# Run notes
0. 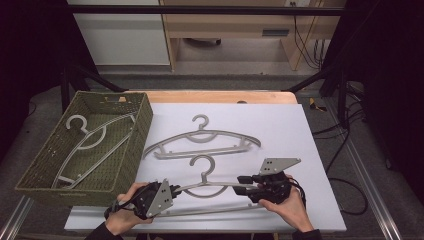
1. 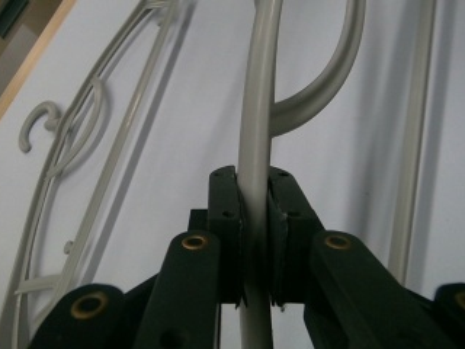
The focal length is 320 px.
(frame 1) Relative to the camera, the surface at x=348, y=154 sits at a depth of 19.7 cm.
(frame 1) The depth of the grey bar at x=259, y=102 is 9.2 cm.
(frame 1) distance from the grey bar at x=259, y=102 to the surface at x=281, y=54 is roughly 18.0 cm
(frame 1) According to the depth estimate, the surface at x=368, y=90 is 20.9 cm from the camera.
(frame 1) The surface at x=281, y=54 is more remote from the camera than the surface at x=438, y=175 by 8.1 cm.
